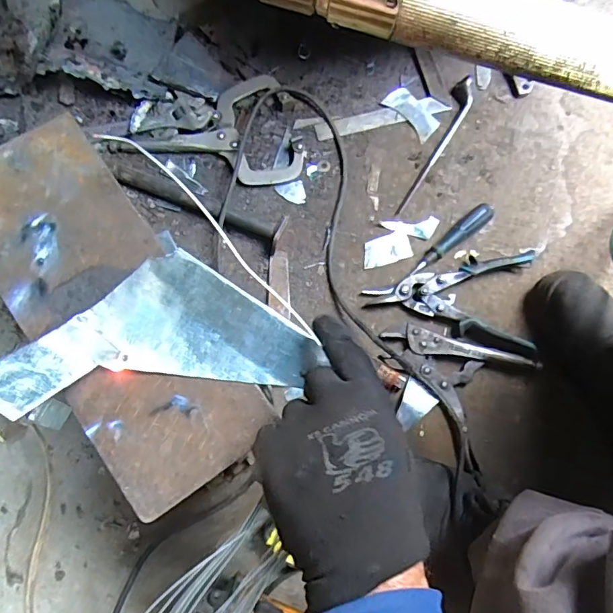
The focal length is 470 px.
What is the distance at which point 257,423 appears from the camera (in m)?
0.356

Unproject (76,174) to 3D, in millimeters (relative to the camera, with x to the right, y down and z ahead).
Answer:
(-190, -109, 385)

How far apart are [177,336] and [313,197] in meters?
0.370

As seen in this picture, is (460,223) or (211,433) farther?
(460,223)

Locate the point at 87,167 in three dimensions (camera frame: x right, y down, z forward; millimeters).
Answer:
(-181, -115, 386)

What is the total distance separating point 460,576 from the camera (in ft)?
1.634

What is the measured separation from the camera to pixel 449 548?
0.511 metres

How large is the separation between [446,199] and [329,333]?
44.5cm

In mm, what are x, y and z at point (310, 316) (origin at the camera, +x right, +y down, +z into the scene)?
(5, 13, 631)

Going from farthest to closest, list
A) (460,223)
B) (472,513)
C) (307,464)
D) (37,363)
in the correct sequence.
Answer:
(460,223) → (472,513) → (37,363) → (307,464)

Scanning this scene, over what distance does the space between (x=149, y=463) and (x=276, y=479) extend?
0.413 ft

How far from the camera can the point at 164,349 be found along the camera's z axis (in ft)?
1.182

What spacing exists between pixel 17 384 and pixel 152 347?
92 mm

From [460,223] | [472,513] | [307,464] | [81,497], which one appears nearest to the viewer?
[307,464]

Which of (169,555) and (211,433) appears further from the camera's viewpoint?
(169,555)

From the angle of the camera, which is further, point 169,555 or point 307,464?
point 169,555

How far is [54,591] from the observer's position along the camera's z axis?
1.812 ft

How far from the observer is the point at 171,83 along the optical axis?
2.130 feet

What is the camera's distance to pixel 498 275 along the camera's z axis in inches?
25.98

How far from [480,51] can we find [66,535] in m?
0.647

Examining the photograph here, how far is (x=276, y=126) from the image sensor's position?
0.684 meters

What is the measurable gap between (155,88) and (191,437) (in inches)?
20.11

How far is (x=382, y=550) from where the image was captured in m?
0.255
